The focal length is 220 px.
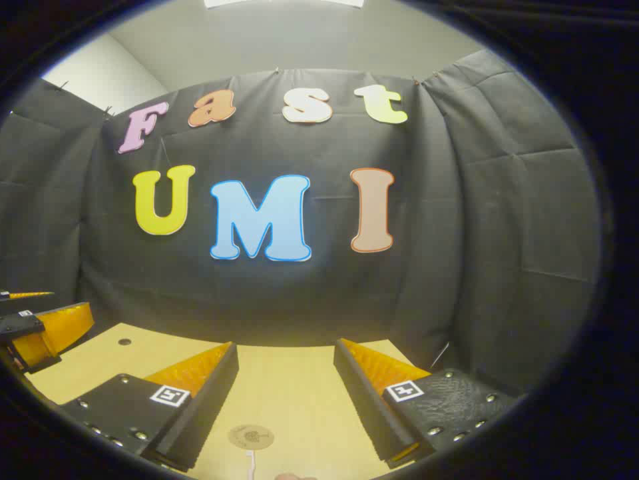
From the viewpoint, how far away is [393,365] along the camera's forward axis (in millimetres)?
99

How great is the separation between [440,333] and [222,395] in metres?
0.898

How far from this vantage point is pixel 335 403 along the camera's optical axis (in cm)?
37.7

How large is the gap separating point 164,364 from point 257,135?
0.956 metres

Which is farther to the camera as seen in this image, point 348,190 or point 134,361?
point 348,190

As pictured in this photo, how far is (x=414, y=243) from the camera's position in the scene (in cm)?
75.5

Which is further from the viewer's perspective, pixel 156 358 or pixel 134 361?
pixel 156 358

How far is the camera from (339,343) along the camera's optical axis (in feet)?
0.441

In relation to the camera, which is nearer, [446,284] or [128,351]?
[128,351]

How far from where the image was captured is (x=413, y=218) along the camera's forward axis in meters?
0.756

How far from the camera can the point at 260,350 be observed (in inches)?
24.57

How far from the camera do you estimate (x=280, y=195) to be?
712 millimetres

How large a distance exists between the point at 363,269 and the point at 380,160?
1.531 ft

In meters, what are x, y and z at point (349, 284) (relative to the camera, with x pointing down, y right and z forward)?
(0.179, 0.110, 0.750)

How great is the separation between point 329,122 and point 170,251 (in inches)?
33.26

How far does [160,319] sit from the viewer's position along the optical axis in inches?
25.46

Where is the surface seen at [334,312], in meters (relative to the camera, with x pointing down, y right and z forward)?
(0.301, 0.063, 0.750)

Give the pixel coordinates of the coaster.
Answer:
[251, 437]
